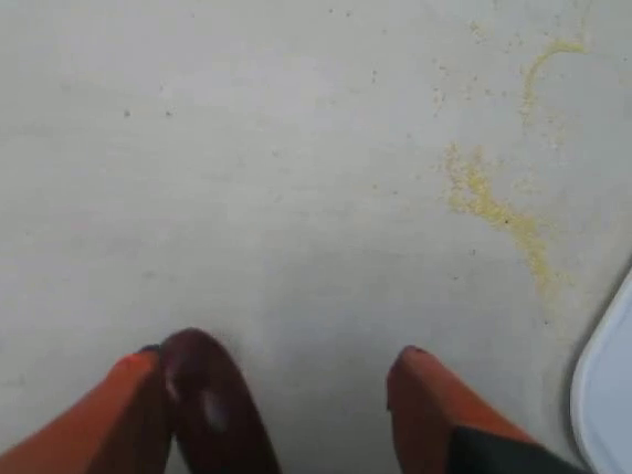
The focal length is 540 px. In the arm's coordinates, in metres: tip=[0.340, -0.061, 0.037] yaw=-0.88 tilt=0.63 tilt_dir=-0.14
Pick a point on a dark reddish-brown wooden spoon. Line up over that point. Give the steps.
Dark reddish-brown wooden spoon: at (211, 420)
Going straight down, the gripper lands at: (213, 356)
Gap right in the picture ≈ -0.015 m
Gap up in the picture ≈ -0.007 m
Picture right, in the arm's axes = (cos(yaw), sin(yaw)) = (cos(-0.88), sin(-0.88)) = (0.637, -0.771)
Picture up, in the arm's axes = (-sin(yaw), cos(yaw)) = (0.771, 0.637)
Move = gap right × picture right + gap up × picture up = -0.015 × (0.637, -0.771) + (-0.007) × (0.771, 0.637) = (-0.015, 0.007) m
New position = tip + move = (0.340, -0.061) + (-0.015, 0.007) = (0.325, -0.054) m
Distance to move = √((-0.015)² + 0.007²) = 0.017 m
Lined up already (within 0.02 m)? 0.017 < 0.02, so yes
